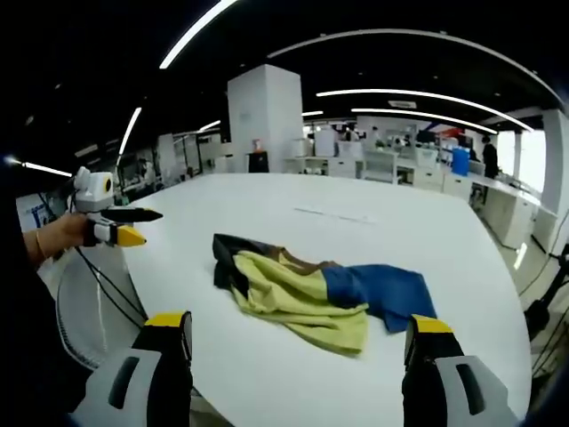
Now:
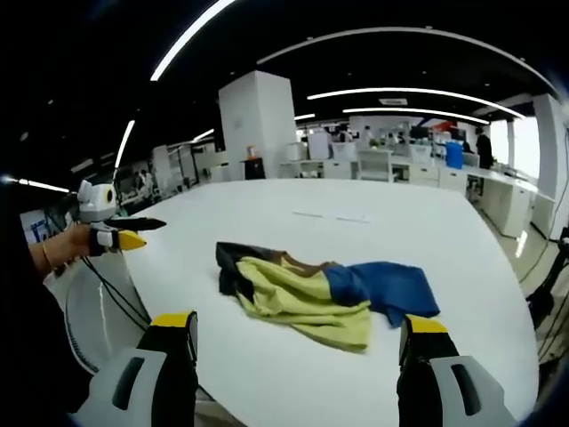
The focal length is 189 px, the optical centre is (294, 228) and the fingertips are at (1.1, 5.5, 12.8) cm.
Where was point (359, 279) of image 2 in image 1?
[358, 280]
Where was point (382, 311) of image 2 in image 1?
[379, 316]
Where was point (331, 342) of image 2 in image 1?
[324, 345]
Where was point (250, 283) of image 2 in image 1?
[245, 278]
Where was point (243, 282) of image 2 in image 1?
[238, 277]
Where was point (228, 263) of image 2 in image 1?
[225, 256]
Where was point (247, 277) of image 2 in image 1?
[243, 272]
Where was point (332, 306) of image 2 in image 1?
[327, 307]
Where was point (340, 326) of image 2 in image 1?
[334, 328]
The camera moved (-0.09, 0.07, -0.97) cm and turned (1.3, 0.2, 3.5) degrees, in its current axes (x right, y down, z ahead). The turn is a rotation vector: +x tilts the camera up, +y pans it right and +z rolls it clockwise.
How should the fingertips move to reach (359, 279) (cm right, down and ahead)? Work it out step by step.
In image 1: (358, 280)
Lens distortion: small
With the camera's turn undone = (358, 280) rotated by (-1.3, -0.2, -3.5) degrees = (361, 281)
Parallax in x = 361 - 359 = 2 px, too small to triangulate
Estimated depth ~ 30.1 cm
Right of the camera ~ 11.0 cm
Down from the camera ~ 8.6 cm
Offset = (right, down, depth) - fingertips = (11.0, 8.6, 30.1) - (1.1, 5.5, 12.8) = (9.9, 3.1, 17.3) cm
If I closed now, would that point be between the fingertips? no
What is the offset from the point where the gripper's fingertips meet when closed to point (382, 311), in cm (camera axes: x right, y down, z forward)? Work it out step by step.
In image 1: (379, 316)
Lens distortion: too large to triangulate
Estimated depth ~ 25.2 cm
Right of the camera ~ 13.8 cm
Down from the camera ~ 13.0 cm
Offset = (right, down, depth) - fingertips = (13.8, 13.0, 25.2) - (1.1, 5.5, 12.8) = (12.7, 7.5, 12.4) cm
If I closed now, would that point be between the fingertips? no
